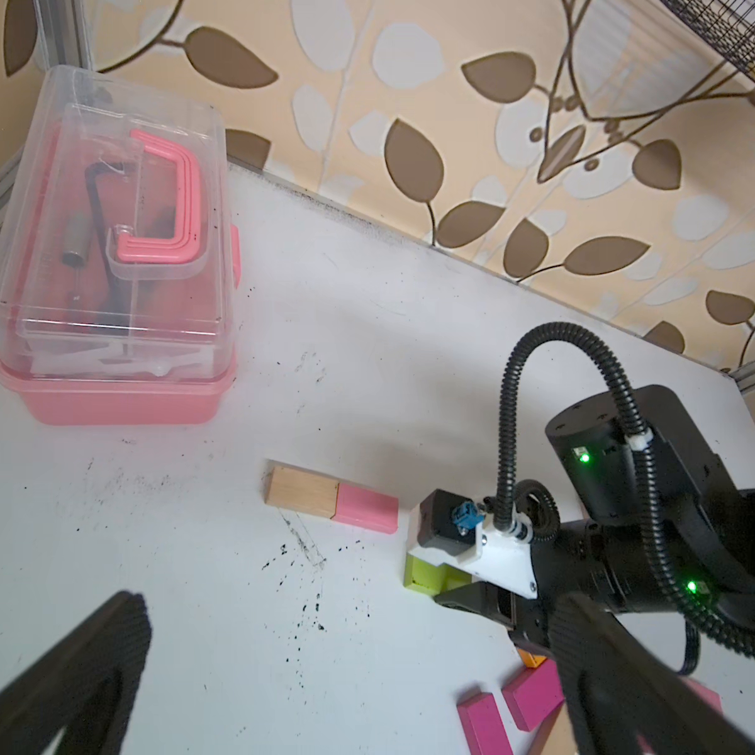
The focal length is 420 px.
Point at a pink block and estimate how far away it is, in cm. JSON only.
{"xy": [365, 507], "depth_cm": 37.4}
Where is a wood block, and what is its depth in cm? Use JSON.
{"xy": [302, 491], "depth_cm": 36.0}
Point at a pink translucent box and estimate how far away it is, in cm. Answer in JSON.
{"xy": [117, 258], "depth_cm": 28.1}
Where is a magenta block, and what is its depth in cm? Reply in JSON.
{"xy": [533, 693], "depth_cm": 35.1}
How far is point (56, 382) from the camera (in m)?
0.28
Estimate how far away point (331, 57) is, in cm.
48.8
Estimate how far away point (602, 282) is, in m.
0.69
